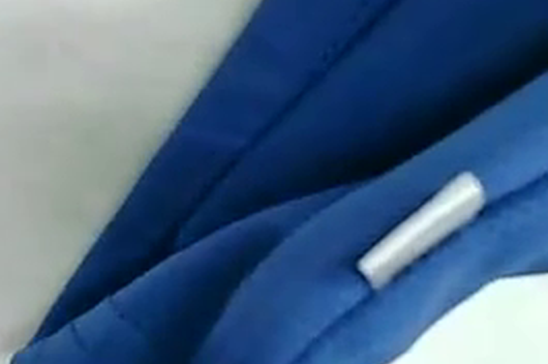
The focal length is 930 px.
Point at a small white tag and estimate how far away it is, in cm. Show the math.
Pixel: (422, 230)
Edges: (366, 281), (481, 182)
Apparent size = √((481 - 366)² + (281 - 182)²) = 152 px
True size ≈ 1.9 cm
Depth = focal length · true size / apparent size = 930 · 1.9 / 152 = 11.6 cm
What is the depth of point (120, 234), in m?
0.16
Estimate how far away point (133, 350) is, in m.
0.16
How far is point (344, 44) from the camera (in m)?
0.14
